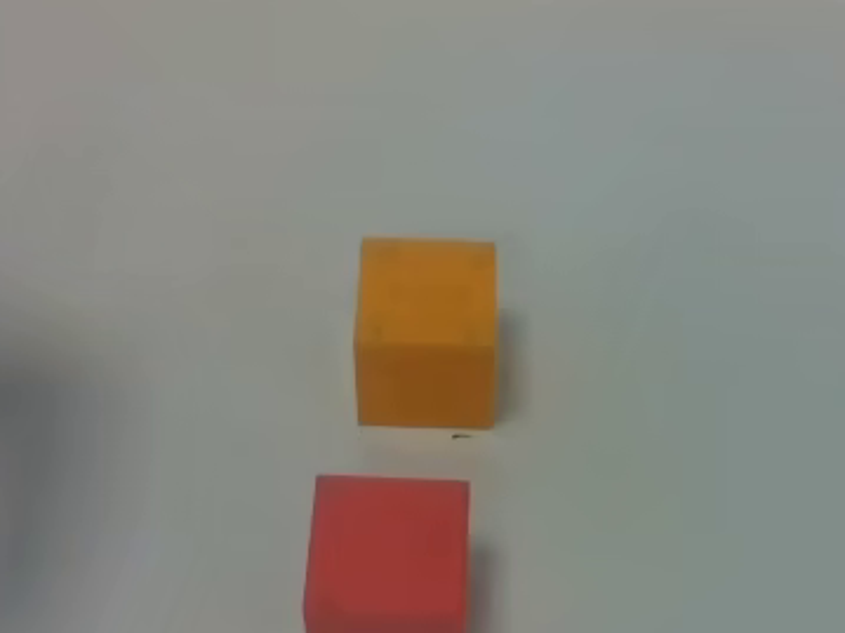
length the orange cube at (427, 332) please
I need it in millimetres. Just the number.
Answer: 57
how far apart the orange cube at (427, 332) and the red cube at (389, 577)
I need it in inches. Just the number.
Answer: 3.3
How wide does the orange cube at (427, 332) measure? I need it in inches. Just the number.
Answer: 1.6
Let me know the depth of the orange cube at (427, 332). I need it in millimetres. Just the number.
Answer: 411
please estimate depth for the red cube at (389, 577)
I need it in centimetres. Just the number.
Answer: 36.2
